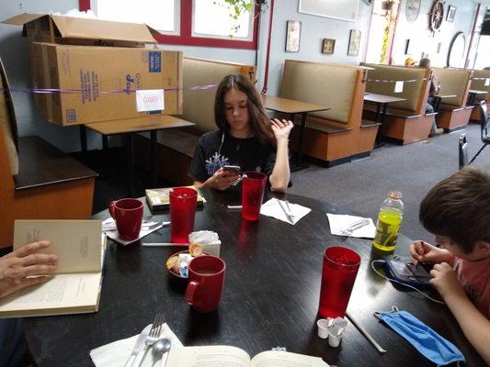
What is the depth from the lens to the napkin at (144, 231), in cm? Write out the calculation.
Edge pixels: (102, 221), (168, 224)
Physical span parallel to the image plane ≈ 19.8 cm
Apparent span = √((168 - 102)² + (224 - 221)²) = 66 px
Focal length ≈ 390 px
Depth = focal length · physical span / apparent span = 390 · 19.8 / 66 = 117.0 cm
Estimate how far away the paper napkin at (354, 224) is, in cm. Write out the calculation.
Edge pixels: (328, 223), (375, 228)
Physical span parallel to the image plane ≈ 16.4 cm
Apparent span = √((375 - 328)² + (228 - 223)²) = 47 px
Depth = focal length · physical span / apparent span = 390 · 16.4 / 47 = 136.1 cm
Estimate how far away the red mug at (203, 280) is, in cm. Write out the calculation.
Edge pixels: (209, 255), (200, 312)
Physical span parallel to the image plane ≈ 12.5 cm
Apparent span = √((209 - 200)² + (312 - 255)²) = 58 px
Depth = focal length · physical span / apparent span = 390 · 12.5 / 58 = 84.1 cm
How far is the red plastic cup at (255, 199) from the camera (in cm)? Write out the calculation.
Edge pixels: (256, 171), (247, 220)
Physical span parallel to the image plane ≈ 16.5 cm
Apparent span = √((256 - 247)² + (220 - 171)²) = 50 px
Depth = focal length · physical span / apparent span = 390 · 16.5 / 50 = 128.7 cm
